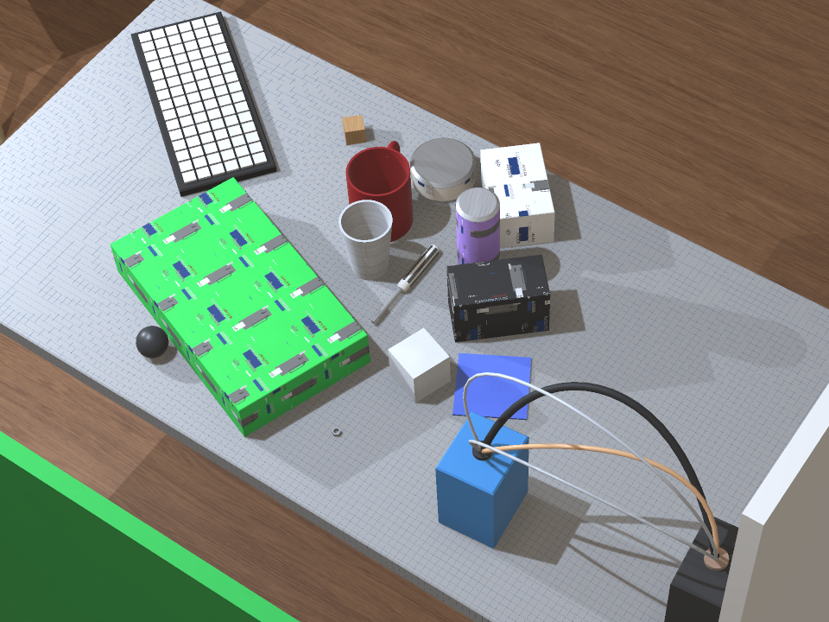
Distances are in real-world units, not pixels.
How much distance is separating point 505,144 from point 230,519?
3.053 feet

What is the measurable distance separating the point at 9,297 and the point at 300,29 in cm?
149.3

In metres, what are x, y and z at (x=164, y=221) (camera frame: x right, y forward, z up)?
(-0.312, 2.263, 0.112)

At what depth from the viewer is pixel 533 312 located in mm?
2178

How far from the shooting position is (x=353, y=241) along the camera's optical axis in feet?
7.201

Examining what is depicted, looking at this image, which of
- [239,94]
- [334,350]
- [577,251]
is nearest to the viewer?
[334,350]

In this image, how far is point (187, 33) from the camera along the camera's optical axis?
2.510 meters

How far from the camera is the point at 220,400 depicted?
2152 mm

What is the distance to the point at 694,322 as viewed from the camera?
7.259ft

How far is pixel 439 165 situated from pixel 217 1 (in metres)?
1.499

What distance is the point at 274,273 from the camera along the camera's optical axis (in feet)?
7.246

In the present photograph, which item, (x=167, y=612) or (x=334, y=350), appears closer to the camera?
(x=167, y=612)

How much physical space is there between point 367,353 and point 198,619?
1.604 ft

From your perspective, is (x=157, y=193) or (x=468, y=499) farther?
(x=157, y=193)

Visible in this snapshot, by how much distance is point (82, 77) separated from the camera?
8.178 feet

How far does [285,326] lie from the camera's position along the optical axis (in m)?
2.161

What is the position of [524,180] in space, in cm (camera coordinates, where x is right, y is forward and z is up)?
(13.8, 227.5, 16.3)
